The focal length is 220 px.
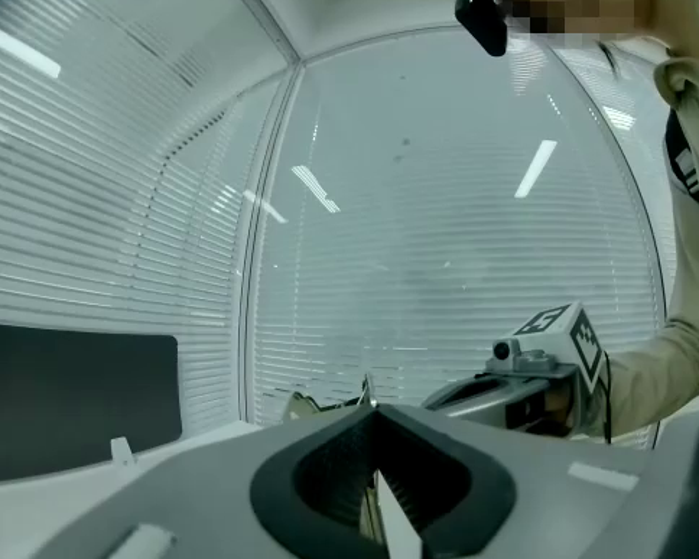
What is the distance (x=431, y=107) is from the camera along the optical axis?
624 millimetres

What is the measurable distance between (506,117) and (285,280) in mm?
874

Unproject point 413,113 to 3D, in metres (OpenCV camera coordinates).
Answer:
(0.199, -0.577, 0.642)

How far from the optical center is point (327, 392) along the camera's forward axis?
52.1 centimetres

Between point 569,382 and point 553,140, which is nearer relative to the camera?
point 569,382

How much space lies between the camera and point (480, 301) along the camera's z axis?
43.5 centimetres

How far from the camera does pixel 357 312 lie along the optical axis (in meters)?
0.542

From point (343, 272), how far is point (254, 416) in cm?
52.5

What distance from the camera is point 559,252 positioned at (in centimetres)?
38.3

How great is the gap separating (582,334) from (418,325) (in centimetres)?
35.2

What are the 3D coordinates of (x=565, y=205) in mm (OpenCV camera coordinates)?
(548, -213, 397)

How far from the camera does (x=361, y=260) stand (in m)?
0.573

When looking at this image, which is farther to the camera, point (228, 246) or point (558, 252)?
point (228, 246)

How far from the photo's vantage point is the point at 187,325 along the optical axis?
50.8 cm

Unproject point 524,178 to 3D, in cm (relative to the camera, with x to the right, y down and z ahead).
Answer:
(45.8, -29.0, 45.5)

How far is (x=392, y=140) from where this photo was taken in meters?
0.640

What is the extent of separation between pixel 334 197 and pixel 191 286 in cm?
47.7

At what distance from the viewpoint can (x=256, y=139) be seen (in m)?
0.799

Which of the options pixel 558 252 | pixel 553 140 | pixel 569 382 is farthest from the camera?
pixel 553 140

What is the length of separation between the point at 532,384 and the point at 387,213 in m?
0.527

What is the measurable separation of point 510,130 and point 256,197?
34.37 inches

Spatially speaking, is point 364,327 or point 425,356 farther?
point 364,327

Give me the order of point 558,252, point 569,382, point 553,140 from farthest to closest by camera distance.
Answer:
point 553,140, point 558,252, point 569,382
